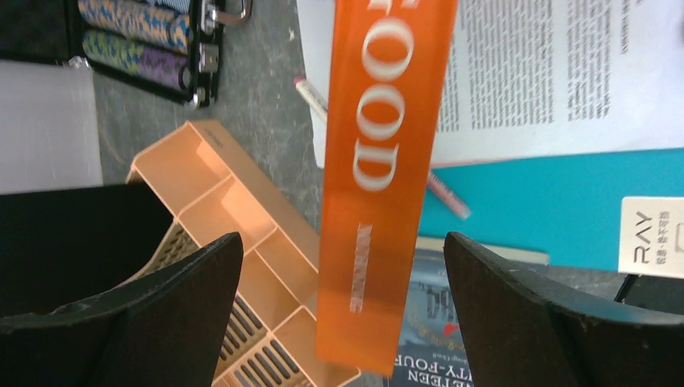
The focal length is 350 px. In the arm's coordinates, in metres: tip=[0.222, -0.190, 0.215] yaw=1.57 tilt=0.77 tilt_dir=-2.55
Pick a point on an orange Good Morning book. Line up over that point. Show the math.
Orange Good Morning book: at (393, 32)
Where the gripper would land: (346, 235)
Gap right in the picture ≈ 0.020 m
Gap up in the picture ≈ 0.080 m
Picture right, in the arm's axes = (cos(yaw), sin(yaw)) = (cos(1.57), sin(1.57)) = (0.001, 1.000)
Picture up, in the arm's axes = (-sin(yaw), cos(yaw)) = (-1.000, 0.001)
Move = gap right * picture right + gap up * picture up = 0.020 * (0.001, 1.000) + 0.080 * (-1.000, 0.001) = (-0.080, 0.020) m
Target = tip + move = (0.222, -0.190) + (-0.080, 0.020) = (0.142, -0.170) m
Distance to move = sqrt((-0.080)^2 + 0.020^2) = 0.082 m
Lined up before moving (within 0.02 m)? 0.082 >= 0.02, so no
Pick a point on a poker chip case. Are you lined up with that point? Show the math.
Poker chip case: at (146, 42)
Where the gripper would land: (346, 235)
Gap right in the picture ≈ -0.347 m
Gap up in the picture ≈ 0.125 m
Picture right, in the arm's axes = (cos(yaw), sin(yaw)) = (cos(1.57), sin(1.57)) = (0.001, 1.000)
Picture up, in the arm's axes = (-sin(yaw), cos(yaw)) = (-1.000, 0.001)
Move = gap right * picture right + gap up * picture up = -0.347 * (0.001, 1.000) + 0.125 * (-1.000, 0.001) = (-0.125, -0.347) m
Target = tip + move = (0.222, -0.190) + (-0.125, -0.347) = (0.097, -0.537) m
Distance to move = sqrt((-0.125)^2 + (-0.347)^2) = 0.369 m
Lined up (within 0.02 m)? 0.369 >= 0.02, so no
